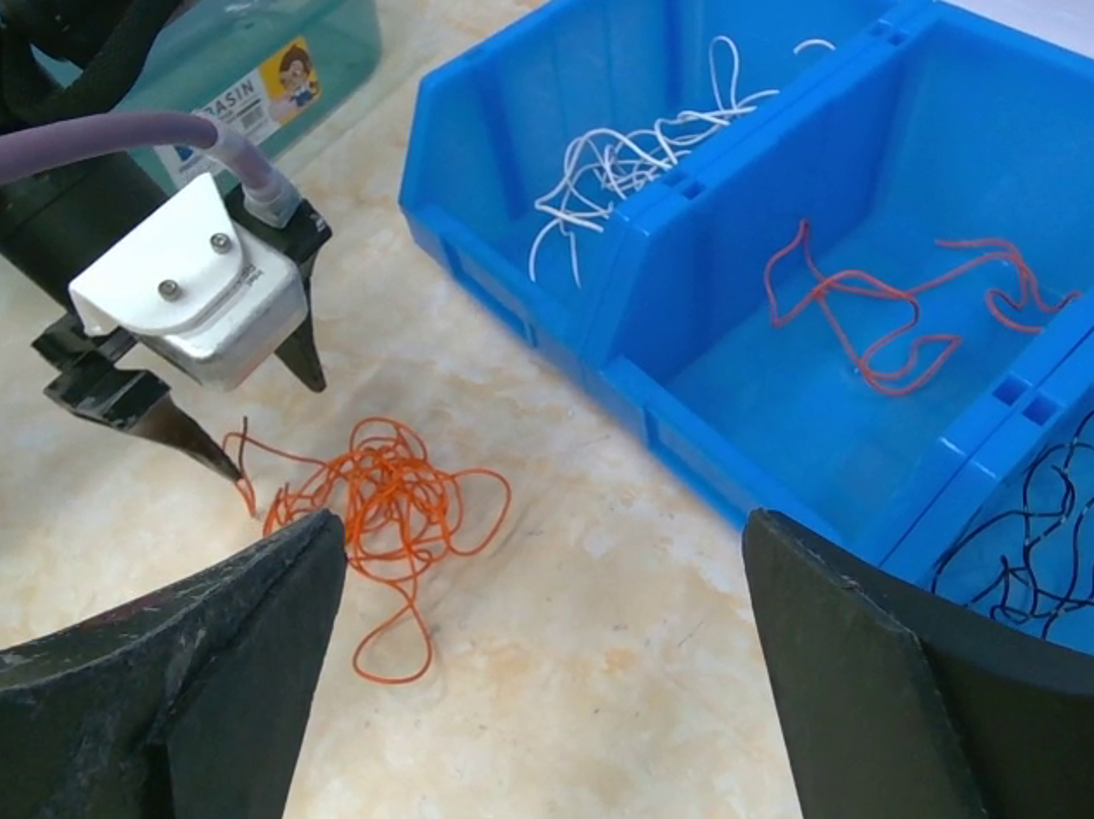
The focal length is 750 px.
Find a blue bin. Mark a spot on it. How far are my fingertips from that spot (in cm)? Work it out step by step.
Where the fingertips would meet: pixel (547, 523), depth ~ 14.9 cm
Blue bin: pixel (977, 137), depth ~ 36.5 cm
Forward = object depth - fingertip depth = 36.5 - 14.9 = 21.6 cm
Right of the fingertips ~ 20.6 cm
Down from the fingertips ~ -16.0 cm
Total distance = sqrt(forward**2 + right**2 + down**2) = sqrt(21.6**2 + 20.6**2 + (-16.0)**2) = 33.9 cm
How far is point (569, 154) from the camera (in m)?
0.454
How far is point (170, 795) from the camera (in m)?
0.082
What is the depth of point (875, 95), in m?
0.350
